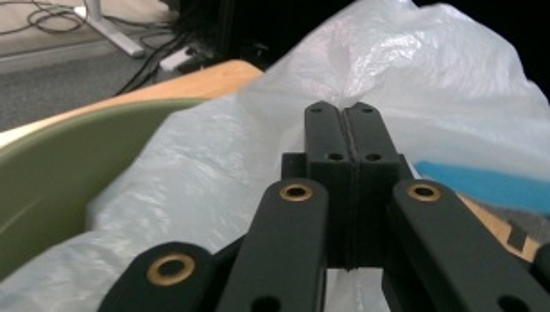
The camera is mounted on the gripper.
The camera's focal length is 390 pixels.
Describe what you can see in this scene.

A dark gripper with brass-coloured rings at its joints reaches over a translucent white plastic bag, with a green rounded container on the left. Something bright blue shows on the right, and a wooden surface edge is behind the container. In the background there are cables on a grey floor.

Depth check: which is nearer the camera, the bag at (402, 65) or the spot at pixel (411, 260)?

The spot at pixel (411, 260)

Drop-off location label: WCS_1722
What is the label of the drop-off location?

WCS_1722

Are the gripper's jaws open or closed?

The gripper's jaws are closed.

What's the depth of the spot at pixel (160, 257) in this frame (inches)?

~2.5 inches

